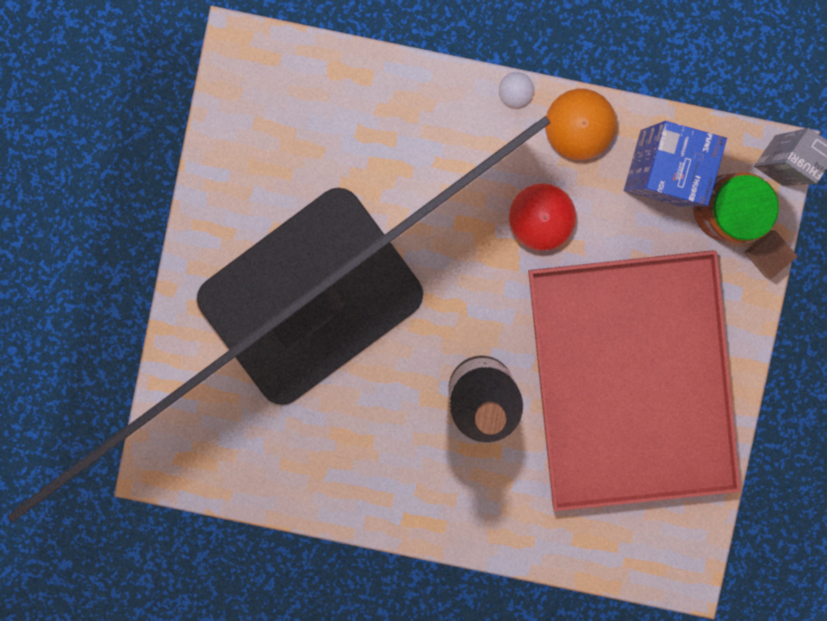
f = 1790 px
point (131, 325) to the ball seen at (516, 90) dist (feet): 3.6
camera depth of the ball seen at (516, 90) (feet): 6.5
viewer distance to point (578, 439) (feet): 6.7
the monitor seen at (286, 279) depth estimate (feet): 6.7
